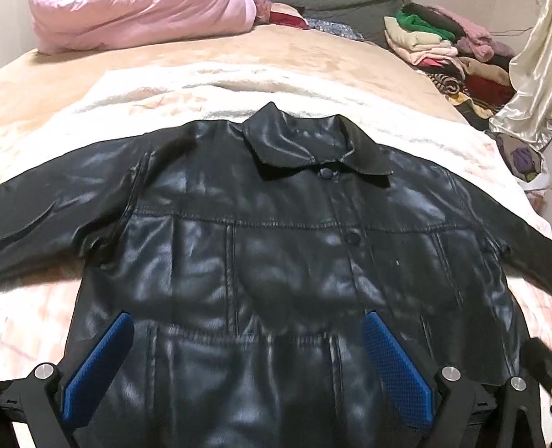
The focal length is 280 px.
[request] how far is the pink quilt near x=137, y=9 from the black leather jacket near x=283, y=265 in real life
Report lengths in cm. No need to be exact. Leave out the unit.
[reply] 92
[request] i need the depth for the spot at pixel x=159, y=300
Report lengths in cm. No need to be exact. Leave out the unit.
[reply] 19
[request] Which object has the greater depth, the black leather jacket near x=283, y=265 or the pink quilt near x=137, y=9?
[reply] pink quilt
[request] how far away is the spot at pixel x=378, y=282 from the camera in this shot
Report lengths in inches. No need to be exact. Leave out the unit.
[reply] 10
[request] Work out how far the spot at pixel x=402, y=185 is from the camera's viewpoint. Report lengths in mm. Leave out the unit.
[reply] 359
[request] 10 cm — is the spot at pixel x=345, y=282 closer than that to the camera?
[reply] No
